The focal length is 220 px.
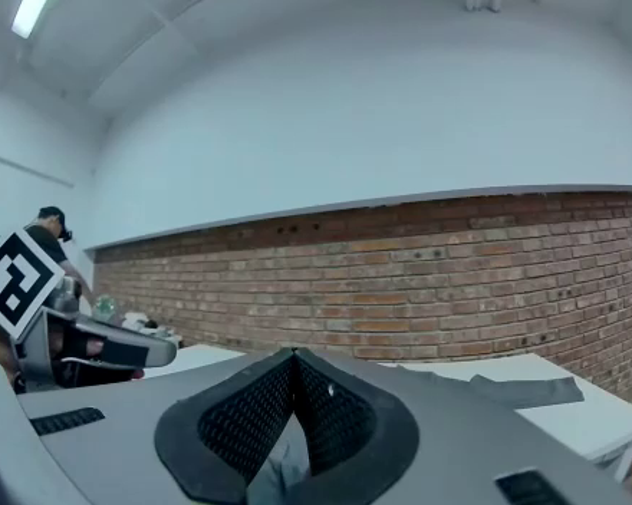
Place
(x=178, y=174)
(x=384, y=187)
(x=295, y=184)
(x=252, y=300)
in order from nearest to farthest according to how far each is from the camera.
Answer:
(x=384, y=187) < (x=295, y=184) < (x=252, y=300) < (x=178, y=174)

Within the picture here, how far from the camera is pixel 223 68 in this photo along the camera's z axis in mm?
1276

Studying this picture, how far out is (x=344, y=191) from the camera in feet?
2.91

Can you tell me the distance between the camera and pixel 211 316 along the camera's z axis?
3.738ft

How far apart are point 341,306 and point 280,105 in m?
1.11

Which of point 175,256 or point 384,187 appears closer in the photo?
point 384,187

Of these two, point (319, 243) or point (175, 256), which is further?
point (175, 256)

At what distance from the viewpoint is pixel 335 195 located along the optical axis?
895 millimetres

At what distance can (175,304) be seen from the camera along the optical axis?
123.2cm

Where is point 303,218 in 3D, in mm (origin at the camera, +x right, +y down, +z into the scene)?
(-59, -169, 1073)

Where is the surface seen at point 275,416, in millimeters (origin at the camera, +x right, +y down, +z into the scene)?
(-18, 79, 89)

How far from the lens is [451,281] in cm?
84.8

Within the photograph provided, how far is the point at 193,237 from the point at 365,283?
1.09 metres

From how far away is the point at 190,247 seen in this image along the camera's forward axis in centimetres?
126.5

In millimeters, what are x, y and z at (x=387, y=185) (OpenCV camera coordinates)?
(290, -268, 843)

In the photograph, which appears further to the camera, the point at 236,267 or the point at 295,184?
the point at 236,267

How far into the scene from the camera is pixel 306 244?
3.440ft

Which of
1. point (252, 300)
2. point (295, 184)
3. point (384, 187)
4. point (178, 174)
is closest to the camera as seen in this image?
point (384, 187)

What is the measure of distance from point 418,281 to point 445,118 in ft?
2.42

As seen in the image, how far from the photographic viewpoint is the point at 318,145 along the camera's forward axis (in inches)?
37.54

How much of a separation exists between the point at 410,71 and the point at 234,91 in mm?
1089

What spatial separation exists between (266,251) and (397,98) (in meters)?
1.01

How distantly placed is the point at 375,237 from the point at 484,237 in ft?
1.60
